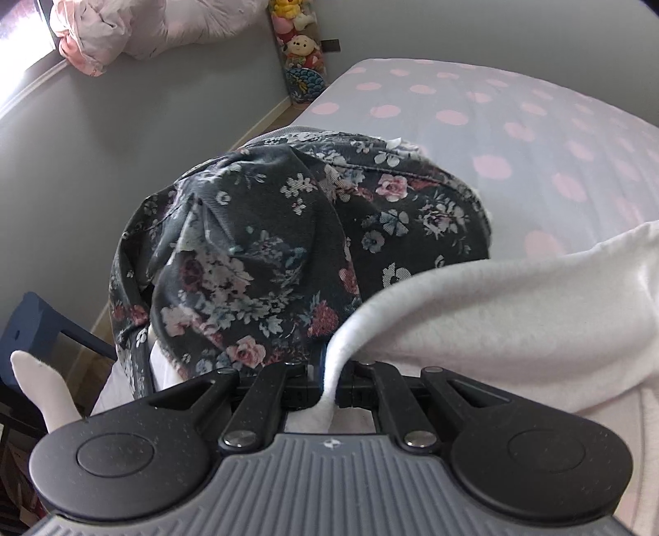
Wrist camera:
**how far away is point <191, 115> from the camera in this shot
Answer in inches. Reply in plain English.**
Roughly 45.9 inches from the viewpoint.

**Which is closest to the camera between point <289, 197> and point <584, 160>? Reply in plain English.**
The closer one is point <289, 197>.

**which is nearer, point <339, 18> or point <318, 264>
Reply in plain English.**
Point <318, 264> is closest.

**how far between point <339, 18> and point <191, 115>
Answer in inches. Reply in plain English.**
About 43.7 inches, straight-line.

